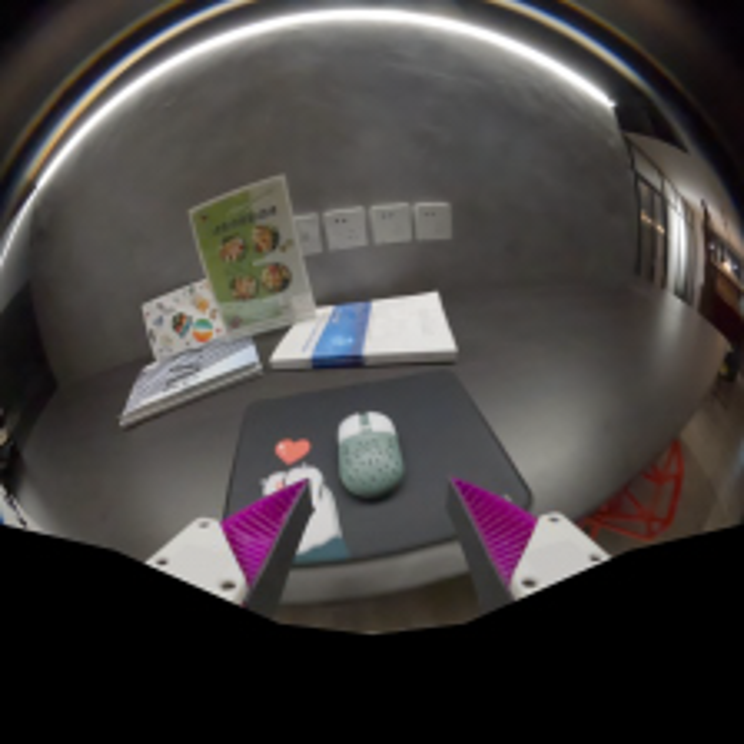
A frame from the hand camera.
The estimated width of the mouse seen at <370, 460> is 57 mm.
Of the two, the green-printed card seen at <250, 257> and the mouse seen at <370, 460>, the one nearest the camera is the mouse.
